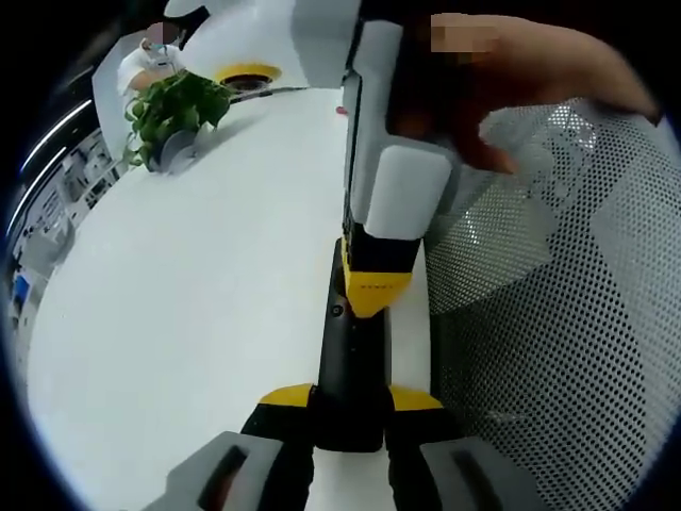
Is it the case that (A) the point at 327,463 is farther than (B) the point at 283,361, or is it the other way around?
(B) the point at 283,361

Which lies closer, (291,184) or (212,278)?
(212,278)

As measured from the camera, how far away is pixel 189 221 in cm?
22.0

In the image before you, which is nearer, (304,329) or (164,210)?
(304,329)

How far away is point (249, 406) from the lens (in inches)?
4.55

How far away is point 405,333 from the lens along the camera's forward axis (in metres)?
0.14

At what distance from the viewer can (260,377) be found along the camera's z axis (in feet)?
0.42

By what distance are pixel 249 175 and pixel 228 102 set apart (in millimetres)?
425

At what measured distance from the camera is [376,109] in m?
0.04

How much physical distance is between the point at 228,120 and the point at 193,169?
0.37 meters

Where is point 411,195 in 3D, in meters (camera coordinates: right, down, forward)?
(0.017, -0.022, 0.061)

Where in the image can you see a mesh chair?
(564, 319)

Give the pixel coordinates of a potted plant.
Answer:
[170, 112]

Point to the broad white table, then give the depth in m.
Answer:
(192,309), 0.155 m

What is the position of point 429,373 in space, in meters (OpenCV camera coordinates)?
(0.049, 0.064, 0.125)

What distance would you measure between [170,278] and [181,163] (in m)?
0.37

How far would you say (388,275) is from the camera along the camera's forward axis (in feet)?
0.30

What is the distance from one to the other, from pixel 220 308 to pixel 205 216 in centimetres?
13.4

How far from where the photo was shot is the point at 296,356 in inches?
5.38

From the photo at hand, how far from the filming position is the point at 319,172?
25.9 centimetres
